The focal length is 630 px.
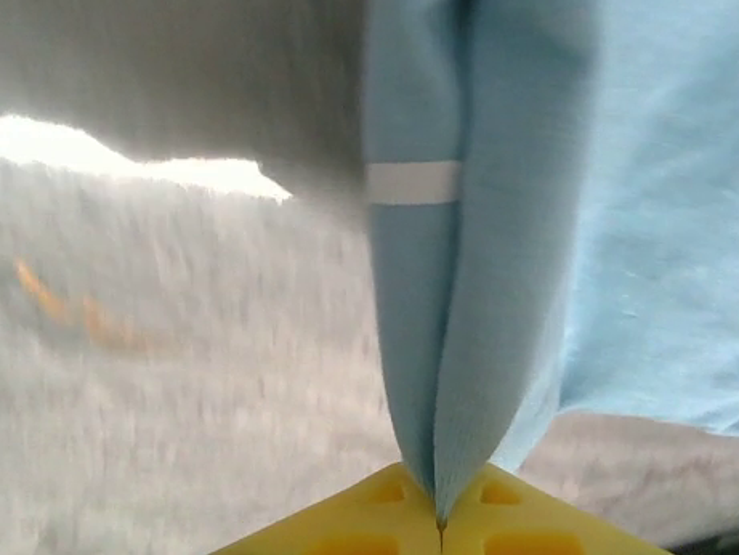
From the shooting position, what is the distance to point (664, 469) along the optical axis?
0.29m

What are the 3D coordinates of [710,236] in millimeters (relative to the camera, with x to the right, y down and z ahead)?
(79, -9, 139)

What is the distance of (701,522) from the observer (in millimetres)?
389

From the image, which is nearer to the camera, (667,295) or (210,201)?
(210,201)

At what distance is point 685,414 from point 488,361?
0.379 ft

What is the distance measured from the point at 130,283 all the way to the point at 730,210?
127 mm

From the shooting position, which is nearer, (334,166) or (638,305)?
(334,166)

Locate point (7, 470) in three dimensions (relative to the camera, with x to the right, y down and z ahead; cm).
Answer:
(-7.4, 4.0, 13.6)

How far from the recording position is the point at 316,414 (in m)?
0.16

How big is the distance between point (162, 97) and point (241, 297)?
0.145ft

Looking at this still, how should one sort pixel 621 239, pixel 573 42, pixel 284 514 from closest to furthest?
pixel 573 42, pixel 621 239, pixel 284 514

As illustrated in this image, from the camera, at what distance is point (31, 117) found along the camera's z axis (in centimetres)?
9.3

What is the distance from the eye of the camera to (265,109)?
104 millimetres

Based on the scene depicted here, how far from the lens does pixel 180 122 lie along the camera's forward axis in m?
0.10

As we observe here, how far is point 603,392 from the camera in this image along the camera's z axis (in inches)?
6.22

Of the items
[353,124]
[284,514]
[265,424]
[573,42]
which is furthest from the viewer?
[284,514]

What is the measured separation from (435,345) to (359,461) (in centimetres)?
11.1

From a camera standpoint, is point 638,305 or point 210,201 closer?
point 210,201

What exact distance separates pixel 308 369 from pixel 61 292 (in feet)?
0.19

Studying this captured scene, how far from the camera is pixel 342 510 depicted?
7.7 cm

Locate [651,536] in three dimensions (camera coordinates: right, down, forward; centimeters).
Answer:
(17.0, 15.7, 36.6)

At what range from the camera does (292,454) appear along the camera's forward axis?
6.70 inches

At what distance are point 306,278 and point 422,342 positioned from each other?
0.168ft
